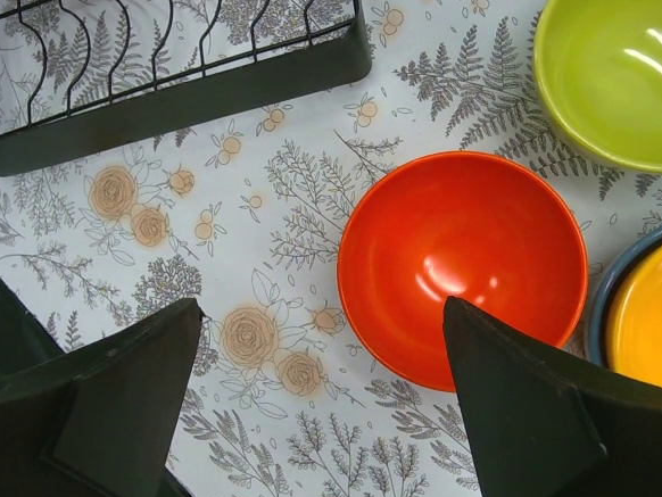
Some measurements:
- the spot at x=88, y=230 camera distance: 32.5 cm
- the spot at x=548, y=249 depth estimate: 21.2 cm
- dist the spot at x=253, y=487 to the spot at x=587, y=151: 27.0 cm
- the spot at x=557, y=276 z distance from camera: 20.8 cm
